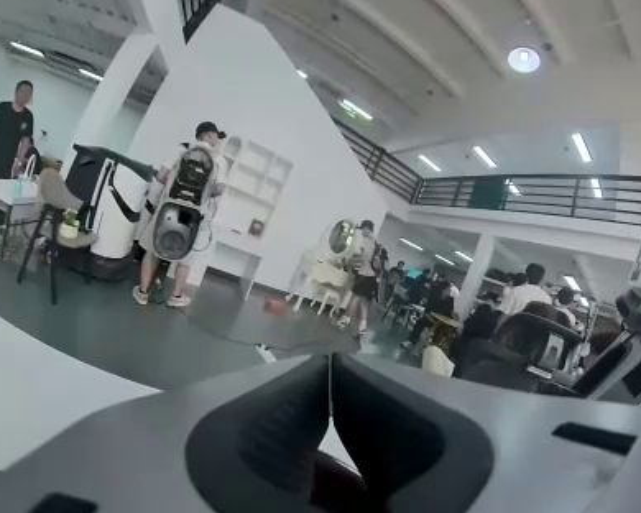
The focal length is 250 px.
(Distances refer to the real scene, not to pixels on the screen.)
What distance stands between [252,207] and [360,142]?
152.49 inches

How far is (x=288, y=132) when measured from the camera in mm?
3472

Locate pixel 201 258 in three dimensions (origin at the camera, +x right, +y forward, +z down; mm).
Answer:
(-1441, 2875, 48)

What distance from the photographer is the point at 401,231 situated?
6275 millimetres

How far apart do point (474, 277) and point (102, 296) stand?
5355mm

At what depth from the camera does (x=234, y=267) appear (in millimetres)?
3735

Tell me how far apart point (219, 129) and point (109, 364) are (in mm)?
3111

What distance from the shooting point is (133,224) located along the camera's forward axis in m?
2.00

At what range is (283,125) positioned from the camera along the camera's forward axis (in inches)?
134.77

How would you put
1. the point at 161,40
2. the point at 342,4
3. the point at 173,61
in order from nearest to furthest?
the point at 161,40, the point at 173,61, the point at 342,4

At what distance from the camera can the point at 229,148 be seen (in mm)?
3135

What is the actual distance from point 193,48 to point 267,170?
7.279 ft

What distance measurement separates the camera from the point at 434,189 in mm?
6197

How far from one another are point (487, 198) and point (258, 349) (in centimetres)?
545.1

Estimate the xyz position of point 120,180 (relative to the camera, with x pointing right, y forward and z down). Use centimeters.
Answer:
(-169.7, 172.6, -60.5)

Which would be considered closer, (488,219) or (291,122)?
(291,122)

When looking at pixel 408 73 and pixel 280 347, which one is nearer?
pixel 280 347

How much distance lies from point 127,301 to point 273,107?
10.346 ft

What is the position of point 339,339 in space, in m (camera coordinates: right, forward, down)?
(0.246, 3.264, 1.109)

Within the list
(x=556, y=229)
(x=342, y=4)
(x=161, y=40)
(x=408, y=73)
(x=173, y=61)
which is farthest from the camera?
(x=408, y=73)

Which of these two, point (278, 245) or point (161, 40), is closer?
point (161, 40)

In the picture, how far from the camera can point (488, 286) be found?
13.625 feet

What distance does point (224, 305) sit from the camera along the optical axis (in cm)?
279.7
